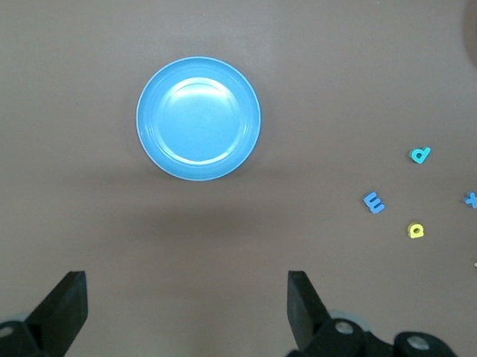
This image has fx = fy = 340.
Measured across, the blue plate comes to 196 millimetres.
